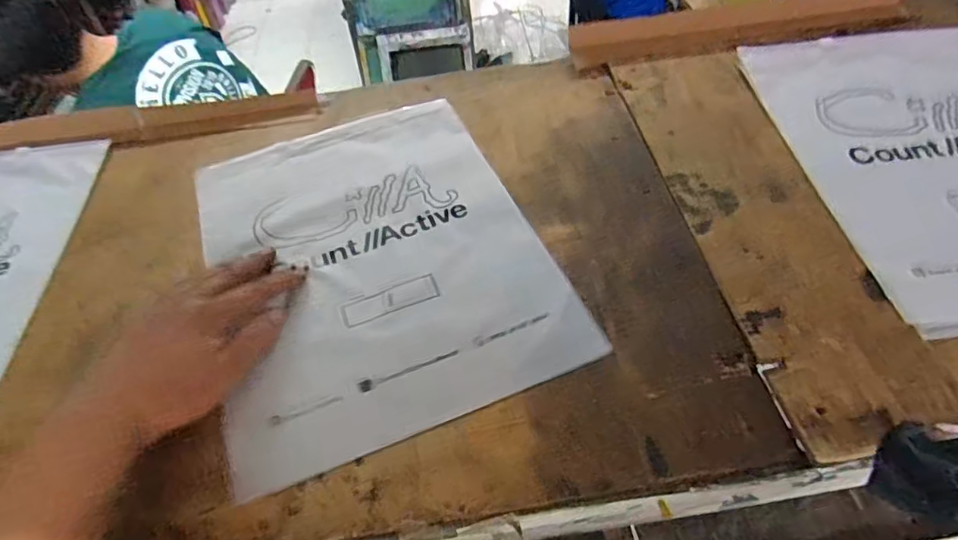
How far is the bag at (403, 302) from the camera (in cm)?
47.8
